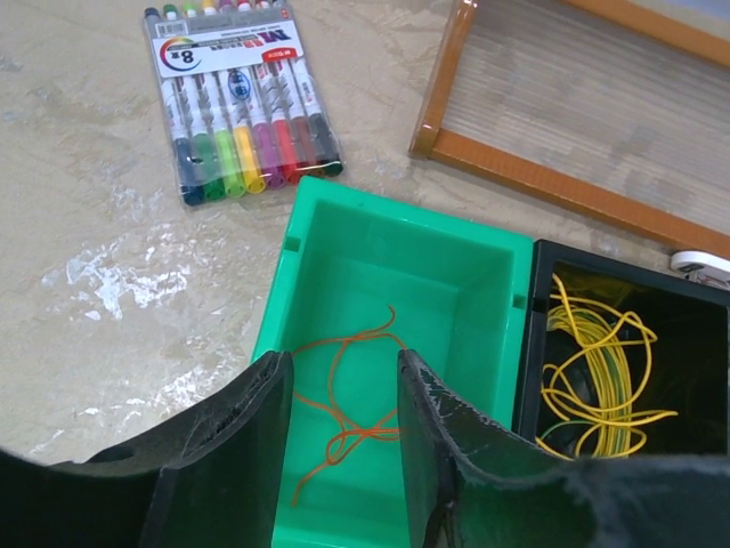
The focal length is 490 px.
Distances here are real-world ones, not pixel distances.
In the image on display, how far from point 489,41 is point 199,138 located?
0.229 meters

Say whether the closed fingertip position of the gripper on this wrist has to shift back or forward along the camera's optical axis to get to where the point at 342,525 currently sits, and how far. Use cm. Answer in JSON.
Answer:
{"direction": "forward", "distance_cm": 9.8}

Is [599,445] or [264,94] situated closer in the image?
[599,445]

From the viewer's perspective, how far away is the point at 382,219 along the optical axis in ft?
0.781

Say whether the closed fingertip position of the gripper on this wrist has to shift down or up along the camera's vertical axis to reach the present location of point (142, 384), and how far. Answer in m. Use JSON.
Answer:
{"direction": "down", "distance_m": 0.035}

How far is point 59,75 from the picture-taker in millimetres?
311

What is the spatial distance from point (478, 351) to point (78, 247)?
23.6 centimetres

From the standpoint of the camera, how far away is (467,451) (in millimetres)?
73

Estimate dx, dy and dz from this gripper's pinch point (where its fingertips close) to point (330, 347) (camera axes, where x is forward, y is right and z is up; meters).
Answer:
(0.145, -0.014, -0.017)

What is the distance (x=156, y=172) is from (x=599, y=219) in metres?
0.293

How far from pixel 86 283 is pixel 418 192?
211 millimetres

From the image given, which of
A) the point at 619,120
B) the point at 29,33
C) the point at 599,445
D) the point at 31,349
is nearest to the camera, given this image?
the point at 31,349

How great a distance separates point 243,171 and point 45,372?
158mm

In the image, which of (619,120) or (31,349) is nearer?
(31,349)

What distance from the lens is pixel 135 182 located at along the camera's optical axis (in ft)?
0.989

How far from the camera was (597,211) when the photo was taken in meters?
0.327

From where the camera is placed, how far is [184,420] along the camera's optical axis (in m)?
0.089

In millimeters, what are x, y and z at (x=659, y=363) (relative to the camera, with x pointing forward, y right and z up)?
(289, 176, -53)

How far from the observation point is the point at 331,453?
0.911 ft

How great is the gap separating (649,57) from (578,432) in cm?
30.6

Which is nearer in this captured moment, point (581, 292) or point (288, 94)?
point (581, 292)

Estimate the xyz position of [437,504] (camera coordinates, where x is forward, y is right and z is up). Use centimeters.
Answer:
(6.9, 1.0, -3.2)

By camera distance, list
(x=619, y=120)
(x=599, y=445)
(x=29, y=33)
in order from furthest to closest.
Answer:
(x=619, y=120) → (x=29, y=33) → (x=599, y=445)

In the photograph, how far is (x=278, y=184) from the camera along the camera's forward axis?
0.311m

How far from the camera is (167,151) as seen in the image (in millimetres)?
310

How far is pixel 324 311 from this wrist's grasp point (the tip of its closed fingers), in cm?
15.0

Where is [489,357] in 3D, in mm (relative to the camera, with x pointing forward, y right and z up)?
(238, 61, -41)
